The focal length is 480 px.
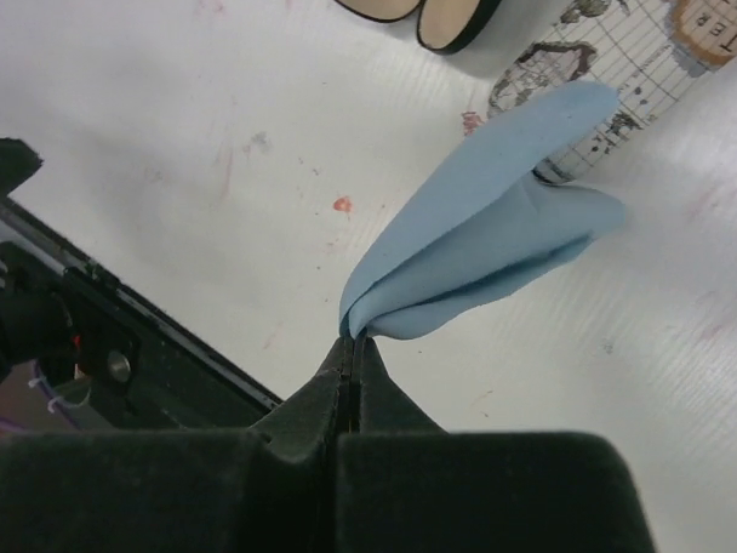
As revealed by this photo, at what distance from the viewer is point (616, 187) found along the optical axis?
9.05 inches

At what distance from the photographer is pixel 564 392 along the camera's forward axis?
0.262 meters

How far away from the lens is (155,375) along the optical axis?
421 mm

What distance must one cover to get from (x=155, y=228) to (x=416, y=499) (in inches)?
15.50

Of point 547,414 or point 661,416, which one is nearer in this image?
point 661,416

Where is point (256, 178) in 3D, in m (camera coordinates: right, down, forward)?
(-0.076, -0.066, 0.326)

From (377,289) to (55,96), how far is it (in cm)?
39.8

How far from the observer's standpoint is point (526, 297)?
0.854 feet

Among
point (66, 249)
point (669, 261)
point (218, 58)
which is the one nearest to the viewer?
point (669, 261)

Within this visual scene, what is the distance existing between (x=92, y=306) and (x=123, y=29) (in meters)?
0.235

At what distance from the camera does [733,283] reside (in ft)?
0.709

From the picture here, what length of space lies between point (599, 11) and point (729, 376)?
179 mm

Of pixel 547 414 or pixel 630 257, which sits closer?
pixel 630 257

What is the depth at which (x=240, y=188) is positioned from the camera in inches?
13.15

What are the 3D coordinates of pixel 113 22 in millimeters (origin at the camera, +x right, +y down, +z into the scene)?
(-188, -187, 354)

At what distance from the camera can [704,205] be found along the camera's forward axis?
0.705 feet

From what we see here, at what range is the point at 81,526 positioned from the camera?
0.030 metres
